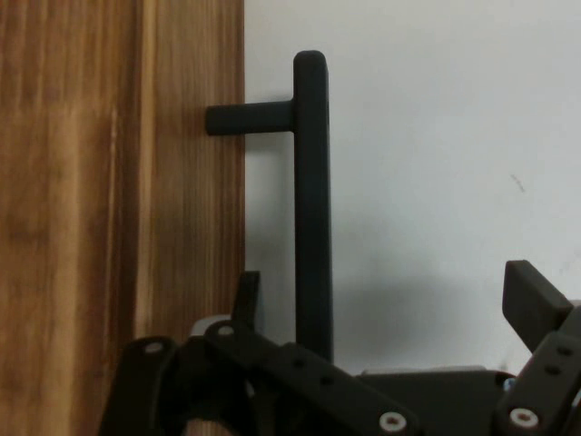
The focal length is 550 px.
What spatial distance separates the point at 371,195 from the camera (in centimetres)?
27.8

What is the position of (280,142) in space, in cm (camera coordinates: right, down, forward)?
(-0.6, -4.0, 29.4)

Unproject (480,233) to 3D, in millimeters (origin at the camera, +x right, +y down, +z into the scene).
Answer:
(91, 8, 264)

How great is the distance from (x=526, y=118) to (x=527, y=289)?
0.133 meters

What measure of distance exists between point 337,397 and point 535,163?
203 mm

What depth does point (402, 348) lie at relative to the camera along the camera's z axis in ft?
0.866

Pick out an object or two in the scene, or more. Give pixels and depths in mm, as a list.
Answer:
- black handle (311, 209): 235 mm

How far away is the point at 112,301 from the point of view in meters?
0.159

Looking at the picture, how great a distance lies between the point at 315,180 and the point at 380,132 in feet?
0.212

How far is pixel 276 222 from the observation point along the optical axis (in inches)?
11.30

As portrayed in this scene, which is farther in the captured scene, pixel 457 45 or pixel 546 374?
pixel 457 45

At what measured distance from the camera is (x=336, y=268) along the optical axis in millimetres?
277

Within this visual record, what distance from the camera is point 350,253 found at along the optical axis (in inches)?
10.86

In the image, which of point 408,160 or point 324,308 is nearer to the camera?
point 324,308

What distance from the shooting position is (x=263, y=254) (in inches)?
11.26

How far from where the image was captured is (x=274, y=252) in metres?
0.285

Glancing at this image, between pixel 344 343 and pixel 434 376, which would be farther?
pixel 344 343
